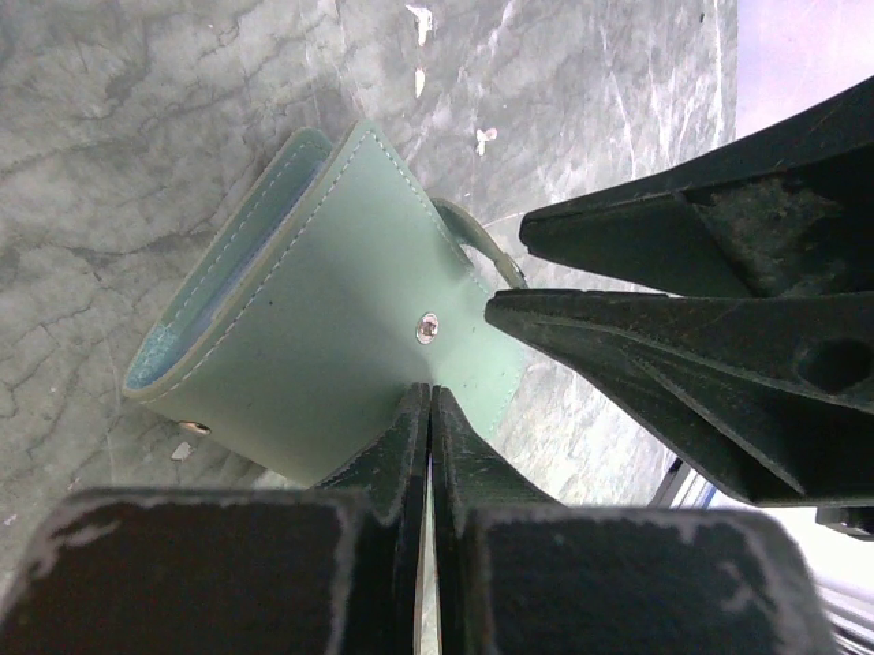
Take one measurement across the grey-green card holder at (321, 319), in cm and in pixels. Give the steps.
Actual span ≈ 8.2 cm
Edges: (263, 466), (447, 204)
Span in pixels = √((447 − 263)² + (466 − 204)²) = 320 px
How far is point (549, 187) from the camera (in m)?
0.212
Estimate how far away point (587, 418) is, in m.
0.273
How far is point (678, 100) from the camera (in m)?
0.284
